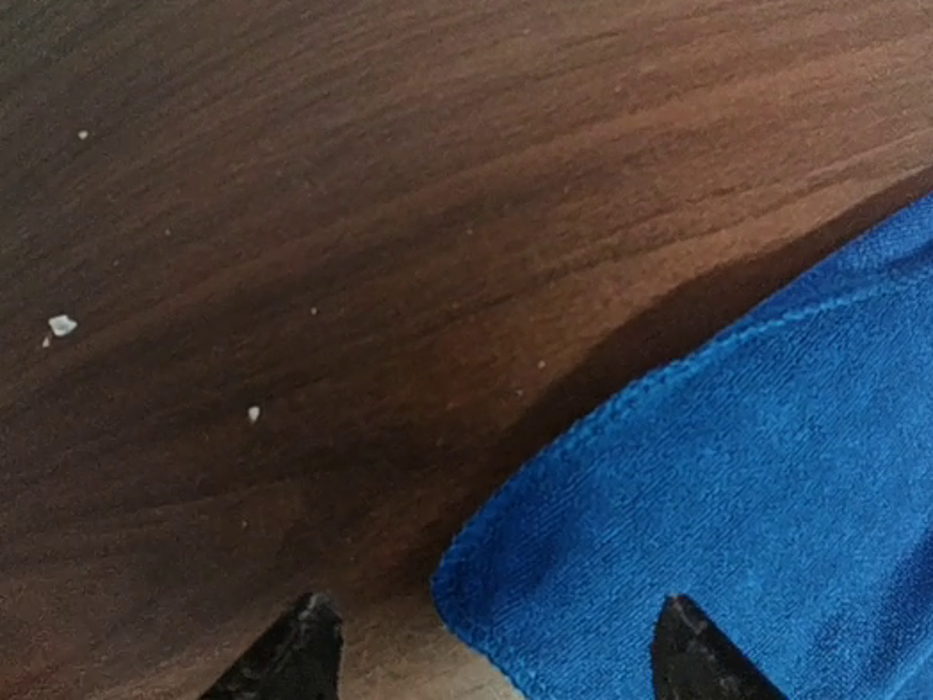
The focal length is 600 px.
Give the two-axis move, ignoring depth, that centers the gripper on the blue towel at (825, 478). (Unit: cm) Round it. Answer: right 8cm / up 0cm
How much farther forward along the gripper's axis is the blue towel than the fingertips in cm? Round it. Answer: approx. 3cm
